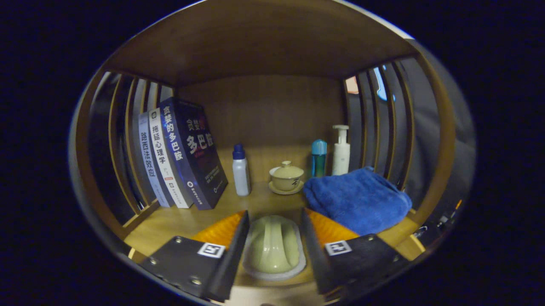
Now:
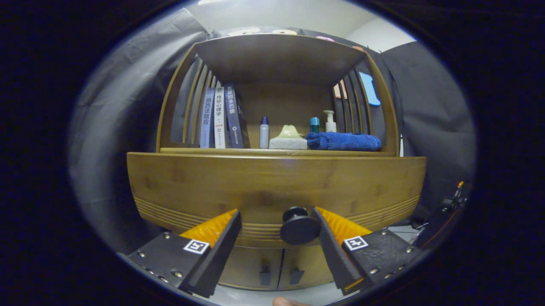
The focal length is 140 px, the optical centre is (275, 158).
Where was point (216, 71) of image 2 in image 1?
[154, 76]
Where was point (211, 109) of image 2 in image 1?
[150, 152]
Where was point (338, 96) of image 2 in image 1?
[353, 91]
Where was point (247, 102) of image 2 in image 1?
[210, 113]
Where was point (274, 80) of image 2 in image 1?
[251, 70]
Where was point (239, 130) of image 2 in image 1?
[197, 184]
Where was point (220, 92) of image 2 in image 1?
[156, 120]
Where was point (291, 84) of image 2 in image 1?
[280, 75]
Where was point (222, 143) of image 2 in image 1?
[183, 201]
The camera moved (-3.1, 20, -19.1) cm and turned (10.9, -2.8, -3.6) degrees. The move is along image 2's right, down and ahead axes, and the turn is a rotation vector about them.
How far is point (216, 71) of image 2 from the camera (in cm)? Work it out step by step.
Match in image 1: (154, 76)
Lens distortion: too large to triangulate
Depth ≈ 42.7 cm
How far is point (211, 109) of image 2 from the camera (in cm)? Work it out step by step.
Match in image 1: (150, 152)
Lens distortion: too large to triangulate
Depth ≈ 40.3 cm
